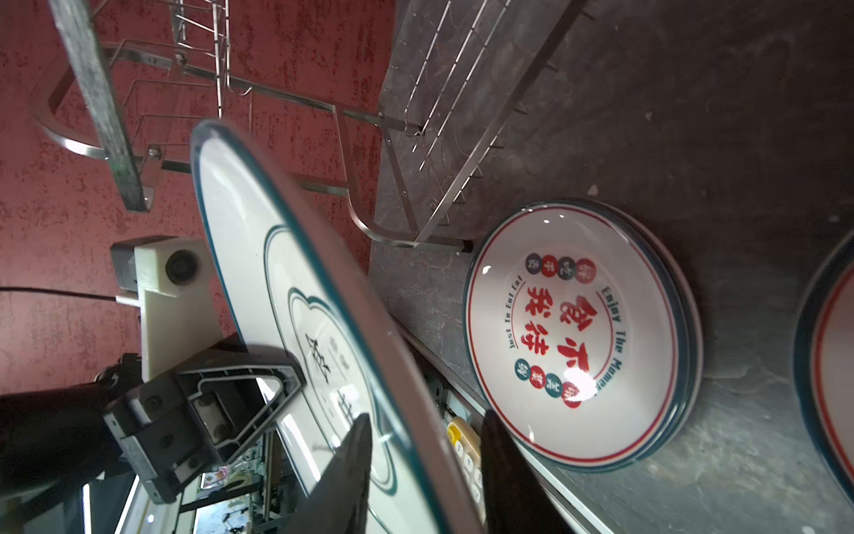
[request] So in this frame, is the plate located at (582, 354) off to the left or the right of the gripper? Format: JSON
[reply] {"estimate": "right"}
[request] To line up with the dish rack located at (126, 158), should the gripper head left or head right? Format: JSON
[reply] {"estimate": "left"}
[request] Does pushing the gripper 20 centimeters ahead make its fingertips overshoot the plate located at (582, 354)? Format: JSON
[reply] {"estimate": true}
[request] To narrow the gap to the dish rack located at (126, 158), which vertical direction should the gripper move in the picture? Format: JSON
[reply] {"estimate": "up"}
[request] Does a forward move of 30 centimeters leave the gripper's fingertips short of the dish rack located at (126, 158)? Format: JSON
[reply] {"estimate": false}
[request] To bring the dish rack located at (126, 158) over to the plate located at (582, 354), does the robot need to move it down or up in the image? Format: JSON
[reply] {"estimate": "down"}
